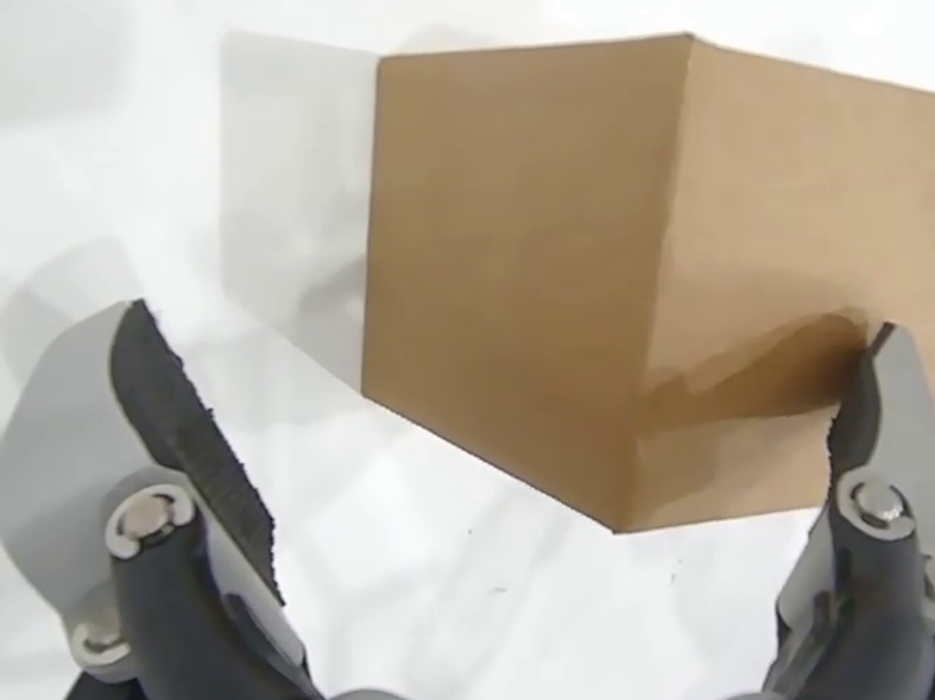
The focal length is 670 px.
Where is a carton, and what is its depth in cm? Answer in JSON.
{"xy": [667, 290], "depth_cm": 10.3}
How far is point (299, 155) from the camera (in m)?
0.140
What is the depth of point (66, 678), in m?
0.126
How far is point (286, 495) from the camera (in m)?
0.156
